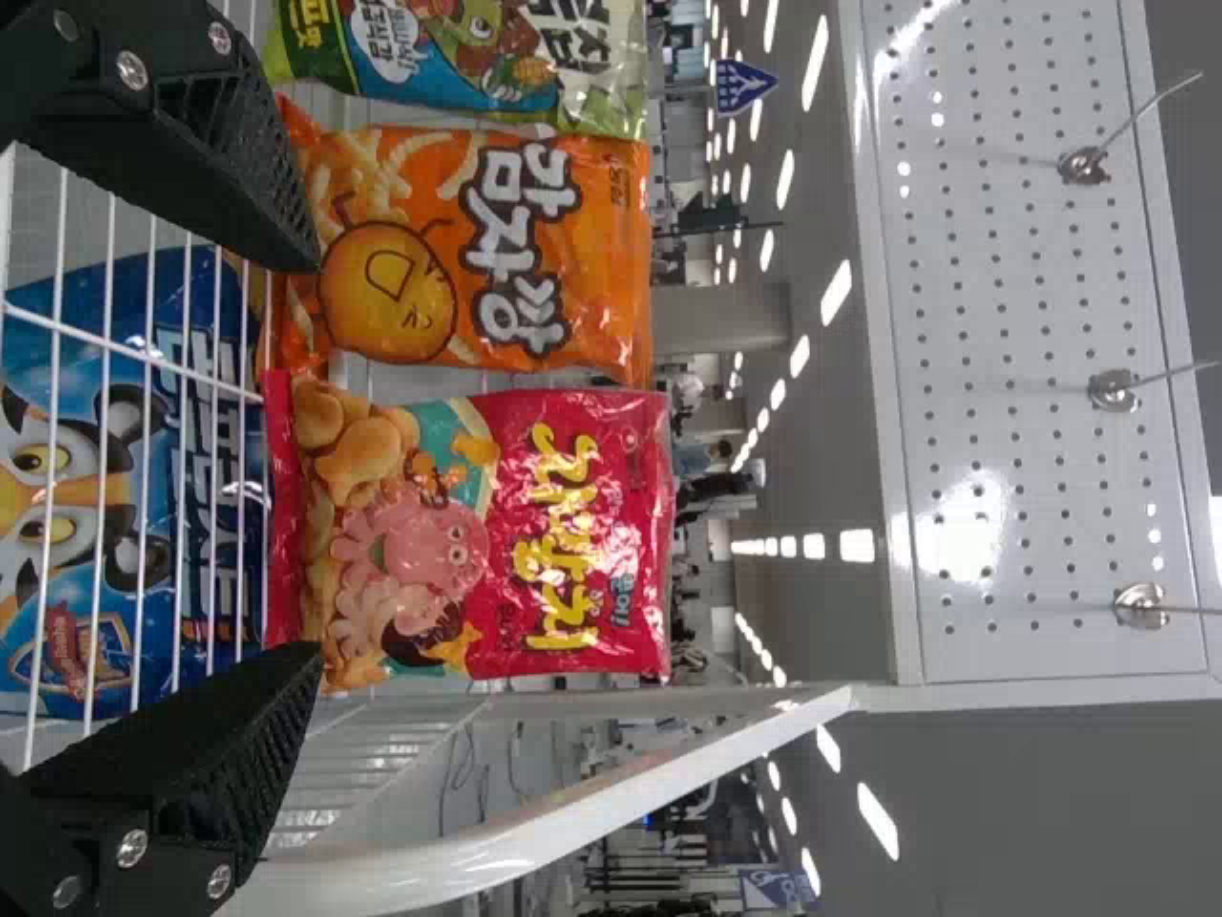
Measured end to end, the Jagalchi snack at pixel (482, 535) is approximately 23 cm.
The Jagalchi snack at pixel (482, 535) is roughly 16 cm across.
